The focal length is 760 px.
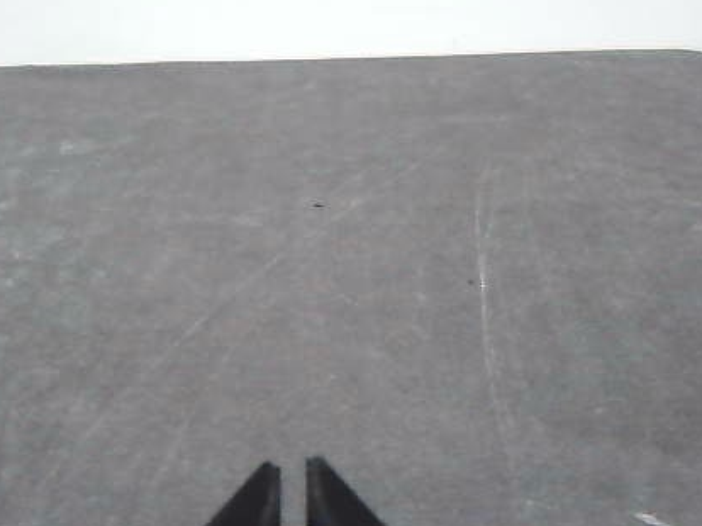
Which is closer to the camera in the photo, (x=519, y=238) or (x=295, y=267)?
(x=295, y=267)

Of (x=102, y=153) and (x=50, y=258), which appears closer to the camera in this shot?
(x=50, y=258)

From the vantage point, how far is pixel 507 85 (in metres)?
0.643

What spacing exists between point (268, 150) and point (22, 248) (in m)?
0.185

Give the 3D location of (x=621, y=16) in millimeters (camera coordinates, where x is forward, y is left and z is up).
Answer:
(700, -232, 213)

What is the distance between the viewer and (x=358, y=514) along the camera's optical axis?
0.337 ft

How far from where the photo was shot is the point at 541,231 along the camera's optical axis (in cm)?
43.4

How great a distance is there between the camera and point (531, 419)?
0.302 m

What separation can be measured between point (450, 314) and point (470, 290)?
2.4 cm

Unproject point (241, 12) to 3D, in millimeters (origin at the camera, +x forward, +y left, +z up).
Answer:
(669, 95, 215)

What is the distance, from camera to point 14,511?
0.252 meters

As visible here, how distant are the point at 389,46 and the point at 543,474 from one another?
19.57 inches

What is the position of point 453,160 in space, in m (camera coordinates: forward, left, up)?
(0.516, -0.067, 0.067)

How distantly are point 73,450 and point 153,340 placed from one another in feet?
0.235

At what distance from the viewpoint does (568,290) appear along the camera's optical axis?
382mm

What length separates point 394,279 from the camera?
1.271 ft

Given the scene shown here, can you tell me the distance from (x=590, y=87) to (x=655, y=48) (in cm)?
12.2

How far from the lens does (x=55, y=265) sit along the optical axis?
390mm

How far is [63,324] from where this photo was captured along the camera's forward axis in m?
0.346

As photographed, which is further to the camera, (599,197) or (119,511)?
(599,197)

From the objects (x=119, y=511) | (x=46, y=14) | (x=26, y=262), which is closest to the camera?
(x=119, y=511)

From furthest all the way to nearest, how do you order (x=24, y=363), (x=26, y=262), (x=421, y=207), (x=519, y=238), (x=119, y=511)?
(x=421, y=207) → (x=519, y=238) → (x=26, y=262) → (x=24, y=363) → (x=119, y=511)

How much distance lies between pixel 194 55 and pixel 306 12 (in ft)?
0.345
